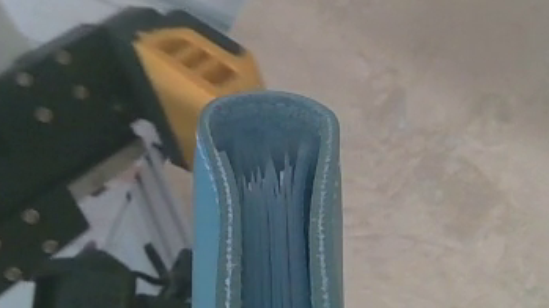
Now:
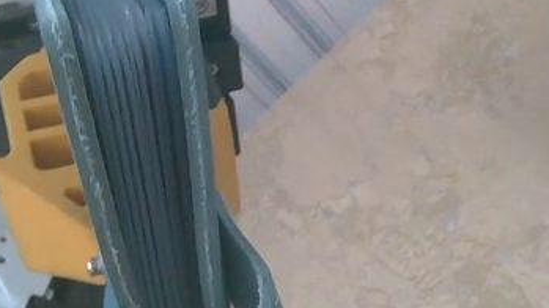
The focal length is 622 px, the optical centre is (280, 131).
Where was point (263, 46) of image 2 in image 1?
out of view
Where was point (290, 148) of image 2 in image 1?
hidden
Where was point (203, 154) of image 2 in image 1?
moved
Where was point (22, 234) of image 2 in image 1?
moved
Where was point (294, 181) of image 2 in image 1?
hidden
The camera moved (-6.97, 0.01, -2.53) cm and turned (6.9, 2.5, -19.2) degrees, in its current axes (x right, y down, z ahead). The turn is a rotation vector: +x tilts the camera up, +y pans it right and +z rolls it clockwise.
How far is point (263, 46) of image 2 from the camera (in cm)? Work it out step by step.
Match in image 1: out of view, so can't triangulate
Depth ≈ 77.2 cm
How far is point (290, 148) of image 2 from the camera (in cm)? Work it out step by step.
Match in image 1: hidden, so can't triangulate
Depth ≈ 65.1 cm
